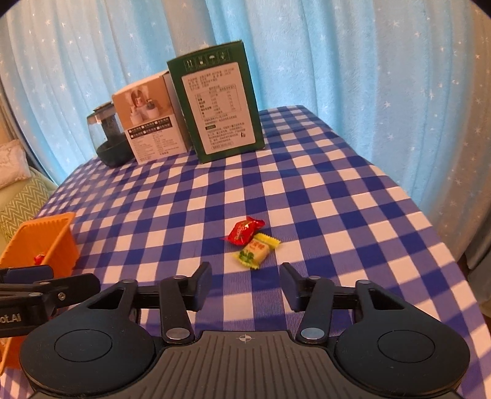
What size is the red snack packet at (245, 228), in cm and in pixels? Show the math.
Real size ≈ 3.7 cm
Endpoints: (233, 243), (254, 219)
Size in pixels = sqrt((254 - 233)^2 + (243 - 219)^2) = 32 px
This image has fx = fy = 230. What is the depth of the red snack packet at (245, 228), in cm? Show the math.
Distance = focal length * real size / size in pixels = 230 * 3.7 / 32 = 26.6 cm
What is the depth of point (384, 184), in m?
0.277
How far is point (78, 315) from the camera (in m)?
0.054
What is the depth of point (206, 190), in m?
0.346
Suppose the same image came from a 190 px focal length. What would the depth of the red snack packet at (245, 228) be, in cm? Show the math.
Distance = focal length * real size / size in pixels = 190 * 3.7 / 32 = 22.0 cm
